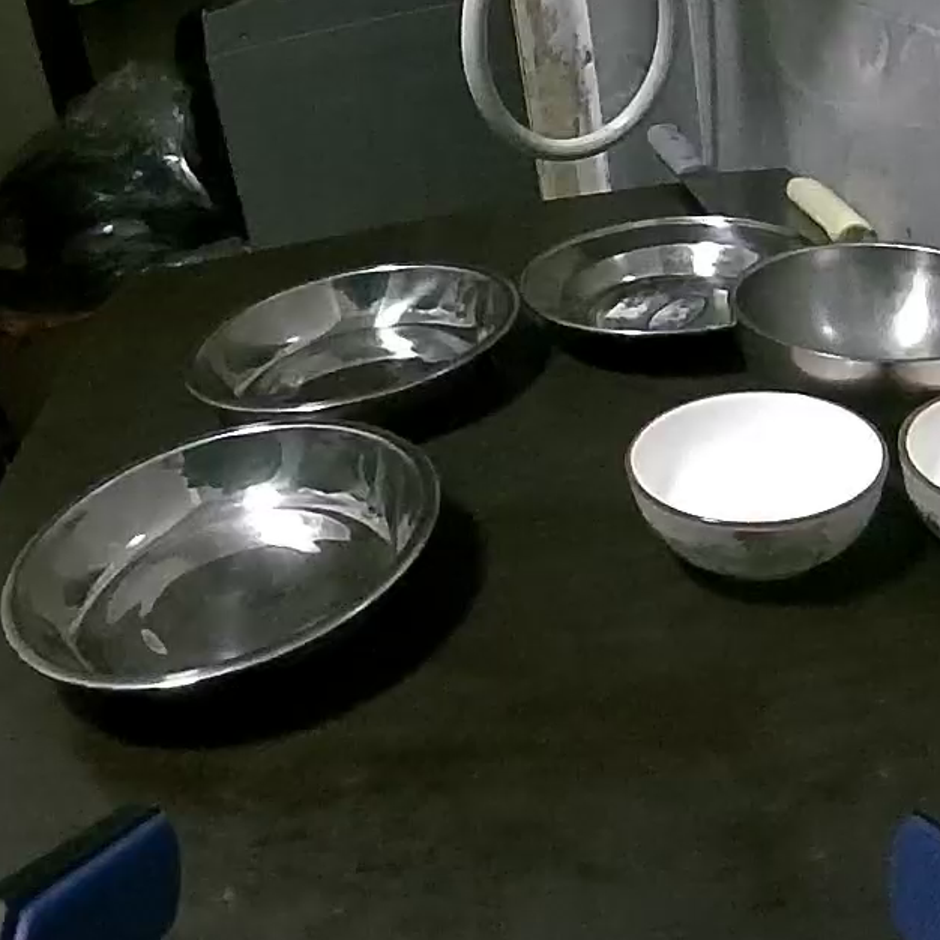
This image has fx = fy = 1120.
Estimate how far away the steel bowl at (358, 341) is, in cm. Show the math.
Physical span ≈ 16.8 cm
Edge pixels: (188, 386), (519, 303)
Apparent span = √((519 - 188)² + (386 - 303)²) = 341 px
Distance from the camera = focal length × physical span / apparent span = 1120 × 16.8 / 341 = 55.2 cm
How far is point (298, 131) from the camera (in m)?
1.309
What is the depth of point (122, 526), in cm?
43.1
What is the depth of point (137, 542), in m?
0.428
